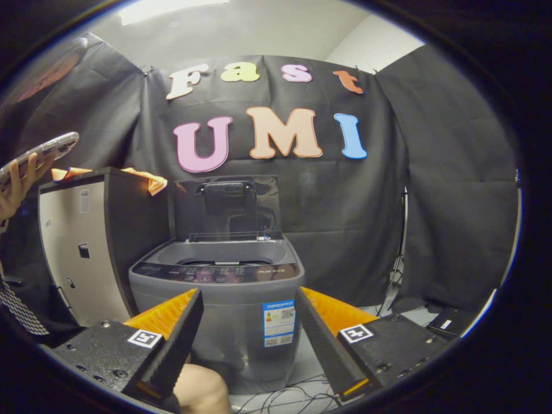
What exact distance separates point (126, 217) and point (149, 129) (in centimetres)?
63.4

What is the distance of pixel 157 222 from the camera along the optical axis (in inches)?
20.28

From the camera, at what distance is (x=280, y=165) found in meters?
0.76

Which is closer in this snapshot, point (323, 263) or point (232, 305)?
point (232, 305)

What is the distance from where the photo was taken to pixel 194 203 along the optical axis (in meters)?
0.62

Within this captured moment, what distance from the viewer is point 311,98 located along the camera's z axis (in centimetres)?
81.3

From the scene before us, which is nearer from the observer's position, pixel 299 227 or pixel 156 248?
pixel 156 248

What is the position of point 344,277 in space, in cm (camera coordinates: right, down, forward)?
(35.6, 39.5, 84.2)

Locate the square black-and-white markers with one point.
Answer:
(144, 337)

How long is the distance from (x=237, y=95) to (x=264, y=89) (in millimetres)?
141

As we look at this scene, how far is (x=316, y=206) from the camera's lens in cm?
81.5

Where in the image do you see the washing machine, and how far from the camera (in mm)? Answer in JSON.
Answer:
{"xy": [222, 322], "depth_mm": 268}

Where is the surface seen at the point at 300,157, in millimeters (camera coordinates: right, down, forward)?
(109, -244, 781)

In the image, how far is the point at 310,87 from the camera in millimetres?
818

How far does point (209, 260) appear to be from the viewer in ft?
1.77

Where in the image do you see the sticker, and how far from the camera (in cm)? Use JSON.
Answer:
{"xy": [279, 324], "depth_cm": 29.0}

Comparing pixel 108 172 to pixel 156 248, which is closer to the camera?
pixel 108 172

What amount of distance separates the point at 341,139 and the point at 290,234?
571 mm

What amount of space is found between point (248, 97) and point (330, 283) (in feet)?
3.65

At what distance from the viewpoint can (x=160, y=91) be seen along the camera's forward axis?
0.72 m
